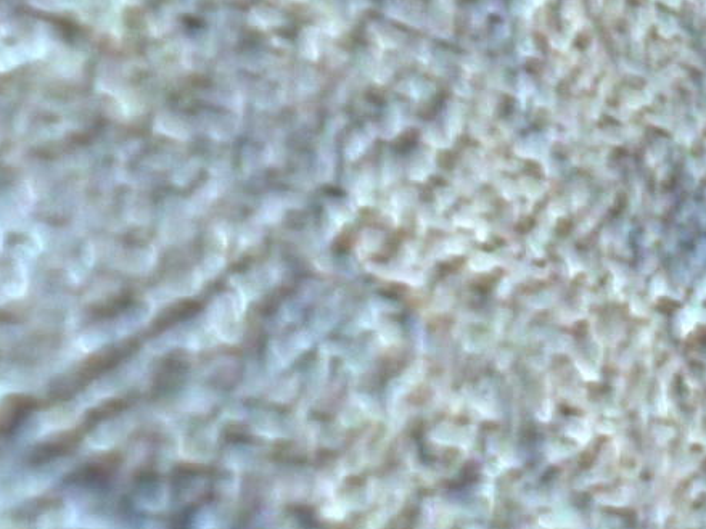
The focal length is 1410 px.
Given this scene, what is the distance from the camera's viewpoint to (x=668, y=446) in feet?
1.07

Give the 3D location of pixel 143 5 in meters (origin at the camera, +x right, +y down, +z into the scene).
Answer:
(-0.04, -0.05, 0.28)

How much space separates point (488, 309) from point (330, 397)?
0.05 m

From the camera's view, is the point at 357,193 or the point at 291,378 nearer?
the point at 291,378

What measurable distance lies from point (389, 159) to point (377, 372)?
0.15ft

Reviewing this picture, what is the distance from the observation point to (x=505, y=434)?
30 cm

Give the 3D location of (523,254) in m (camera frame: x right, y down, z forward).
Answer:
(0.04, 0.00, 0.32)

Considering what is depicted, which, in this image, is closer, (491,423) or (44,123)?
(44,123)

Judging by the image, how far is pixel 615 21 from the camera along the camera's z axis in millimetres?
354

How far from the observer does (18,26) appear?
26 centimetres

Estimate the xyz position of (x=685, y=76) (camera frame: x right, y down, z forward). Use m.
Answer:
(0.09, -0.05, 0.37)

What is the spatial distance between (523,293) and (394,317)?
0.04 meters

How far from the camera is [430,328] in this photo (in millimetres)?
294

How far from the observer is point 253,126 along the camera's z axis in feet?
0.93

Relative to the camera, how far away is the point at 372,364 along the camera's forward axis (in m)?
0.28

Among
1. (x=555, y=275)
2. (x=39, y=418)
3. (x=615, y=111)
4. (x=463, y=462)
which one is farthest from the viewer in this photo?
(x=615, y=111)

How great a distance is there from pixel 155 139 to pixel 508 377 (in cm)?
9

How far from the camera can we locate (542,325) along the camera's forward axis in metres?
0.31

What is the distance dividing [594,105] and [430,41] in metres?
0.05

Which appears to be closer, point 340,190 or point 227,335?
point 227,335

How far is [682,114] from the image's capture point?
1.19 feet

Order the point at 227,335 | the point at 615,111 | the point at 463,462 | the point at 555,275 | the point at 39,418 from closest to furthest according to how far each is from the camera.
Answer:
the point at 39,418, the point at 227,335, the point at 463,462, the point at 555,275, the point at 615,111

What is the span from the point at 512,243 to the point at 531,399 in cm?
4
